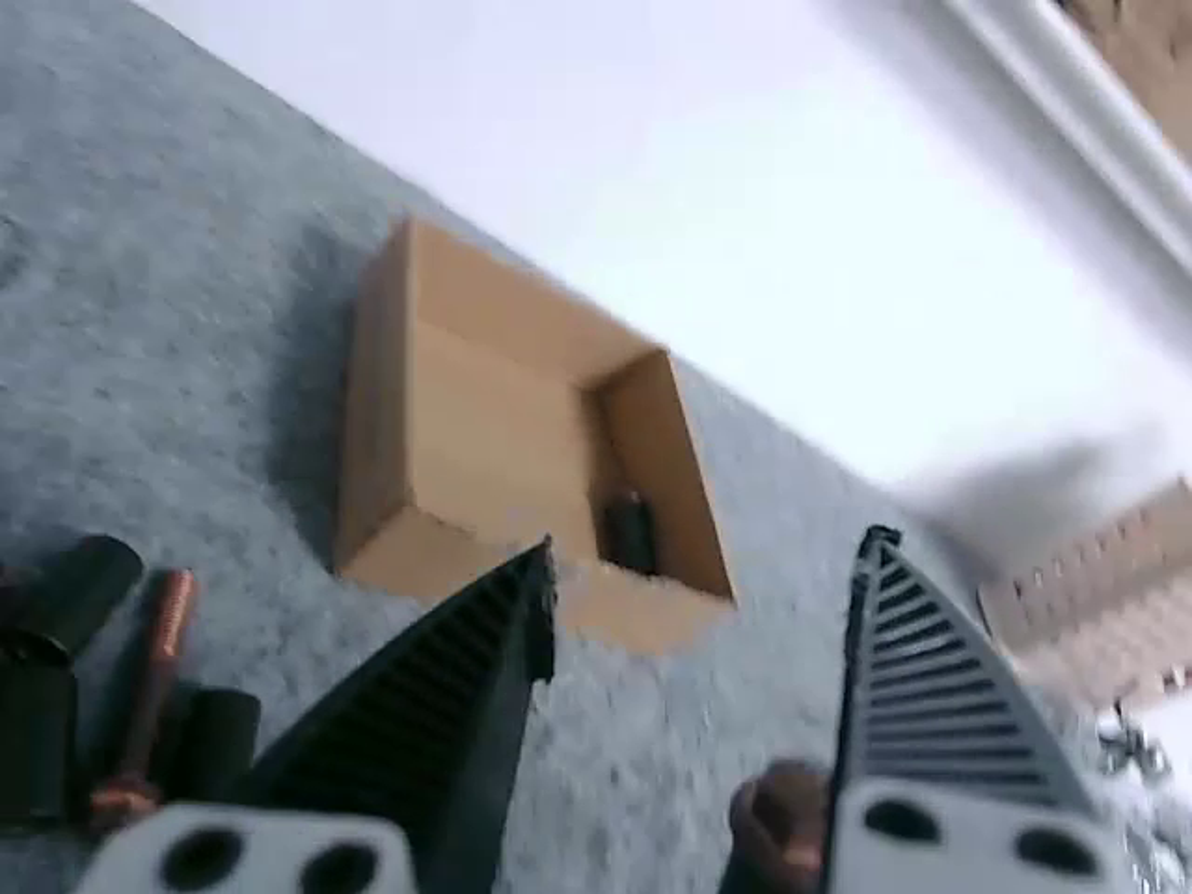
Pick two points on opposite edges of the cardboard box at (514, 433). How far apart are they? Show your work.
Actual size ≈ 15.8 cm
Edges: (348, 395), (702, 476)
Size in the image = sqrt((702 - 348)^2 + (476 - 395)^2) = 363 px
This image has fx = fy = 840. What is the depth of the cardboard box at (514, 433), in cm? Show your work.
Depth = focal length * actual size / size in the image = 840 * 15.8 / 363 = 36.6 cm
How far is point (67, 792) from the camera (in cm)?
18.9
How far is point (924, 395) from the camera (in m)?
0.58
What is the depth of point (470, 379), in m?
0.39
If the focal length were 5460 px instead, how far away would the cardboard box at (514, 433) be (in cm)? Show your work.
Depth = focal length * actual size / size in the image = 5460 * 15.8 / 363 = 237.7 cm
